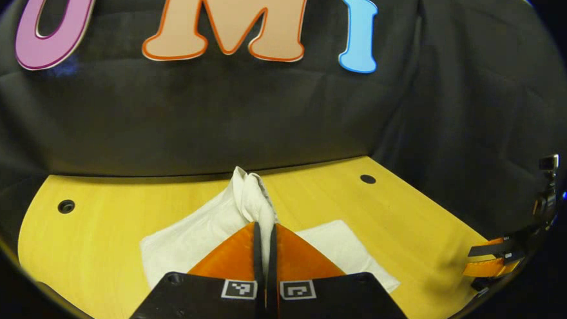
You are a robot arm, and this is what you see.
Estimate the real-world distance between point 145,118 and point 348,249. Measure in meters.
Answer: roughly 0.473m
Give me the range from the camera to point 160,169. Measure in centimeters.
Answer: The camera is 42.1cm from point 160,169.
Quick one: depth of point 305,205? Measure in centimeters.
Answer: Looks like 46.7cm.
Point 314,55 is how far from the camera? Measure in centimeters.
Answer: Estimated at 41.4cm.
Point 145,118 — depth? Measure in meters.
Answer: The depth is 0.327m.
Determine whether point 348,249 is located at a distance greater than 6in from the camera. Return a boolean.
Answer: true
